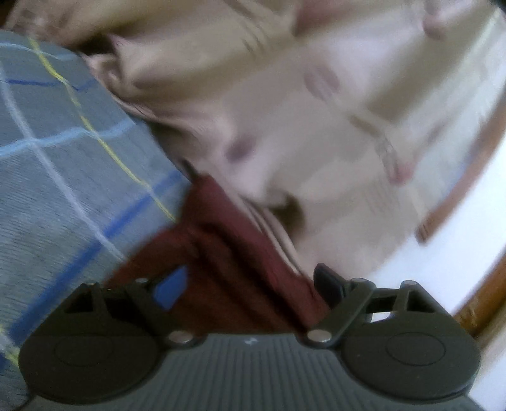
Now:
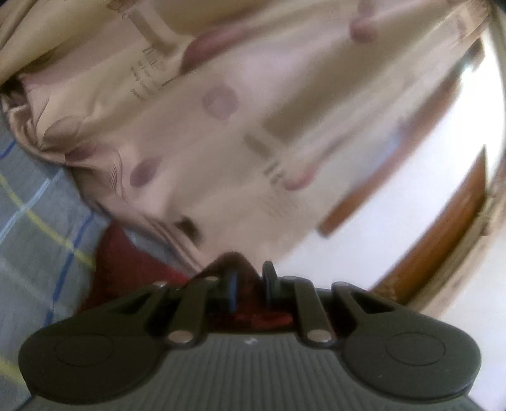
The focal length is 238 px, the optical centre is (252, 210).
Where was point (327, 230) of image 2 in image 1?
[426, 236]
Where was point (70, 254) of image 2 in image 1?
[147, 196]
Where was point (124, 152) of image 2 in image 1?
[219, 122]
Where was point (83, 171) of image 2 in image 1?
[171, 131]
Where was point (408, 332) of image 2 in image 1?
on the gripper
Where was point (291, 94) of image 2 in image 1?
[388, 78]
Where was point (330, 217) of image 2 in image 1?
[427, 221]
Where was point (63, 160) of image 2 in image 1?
[149, 117]
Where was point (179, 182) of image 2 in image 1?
[282, 160]
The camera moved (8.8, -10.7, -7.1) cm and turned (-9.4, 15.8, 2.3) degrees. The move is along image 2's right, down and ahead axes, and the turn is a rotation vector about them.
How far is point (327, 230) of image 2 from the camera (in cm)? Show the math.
Match in image 1: (426, 236)
Lens distortion: too large to triangulate
Depth by eye ≈ 74.5 cm
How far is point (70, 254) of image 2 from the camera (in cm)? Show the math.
Match in image 1: (147, 196)
Lens distortion: too large to triangulate
Depth by eye ≈ 26.1 cm
